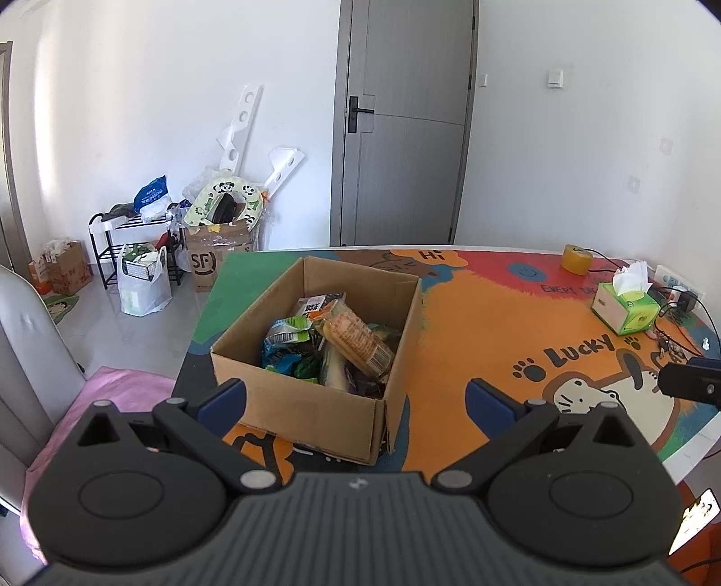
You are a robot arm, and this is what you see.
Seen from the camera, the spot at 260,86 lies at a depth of 156 cm.
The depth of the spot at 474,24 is 147 cm.
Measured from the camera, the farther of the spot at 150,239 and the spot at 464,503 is the spot at 150,239.
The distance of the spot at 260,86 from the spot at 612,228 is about 185 cm.
